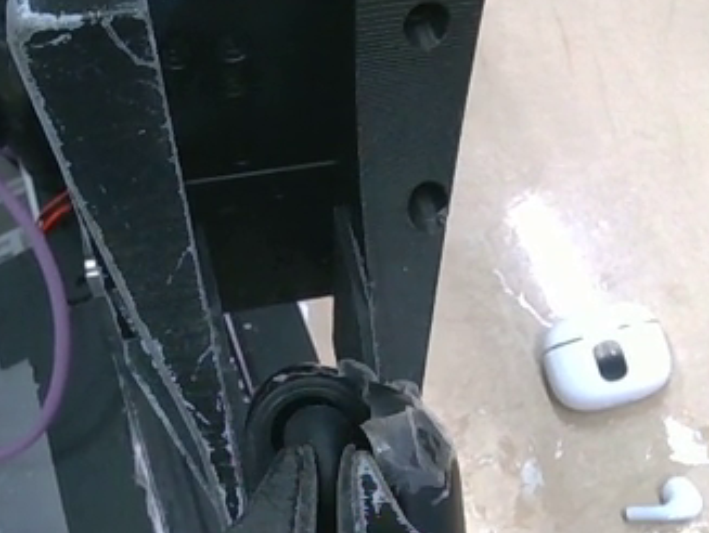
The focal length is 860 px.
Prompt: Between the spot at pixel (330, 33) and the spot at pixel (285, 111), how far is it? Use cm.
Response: Straight-line distance, the spot at pixel (285, 111) to the spot at pixel (330, 33): 2 cm.

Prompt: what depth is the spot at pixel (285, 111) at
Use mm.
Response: From the lens, the spot at pixel (285, 111) is about 167 mm away.

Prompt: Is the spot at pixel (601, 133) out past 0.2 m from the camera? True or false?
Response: true

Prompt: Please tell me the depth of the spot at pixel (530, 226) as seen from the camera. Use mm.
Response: The spot at pixel (530, 226) sits 434 mm from the camera.

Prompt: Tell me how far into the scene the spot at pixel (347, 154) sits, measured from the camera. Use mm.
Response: The spot at pixel (347, 154) lies at roughly 162 mm from the camera.

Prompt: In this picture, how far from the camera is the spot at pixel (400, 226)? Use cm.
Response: From the viewpoint of this photo, the spot at pixel (400, 226) is 16 cm away.

